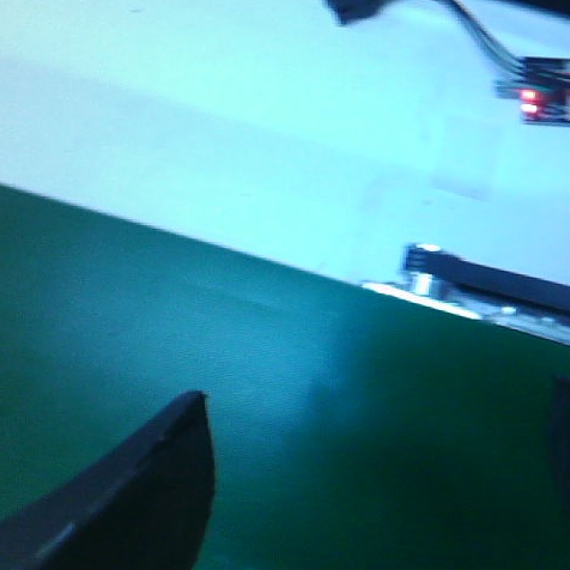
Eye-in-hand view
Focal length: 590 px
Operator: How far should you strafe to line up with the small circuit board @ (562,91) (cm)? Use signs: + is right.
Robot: +8.9
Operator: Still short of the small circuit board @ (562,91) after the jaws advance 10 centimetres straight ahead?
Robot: Yes.
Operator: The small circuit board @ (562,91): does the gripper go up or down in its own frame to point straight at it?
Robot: up
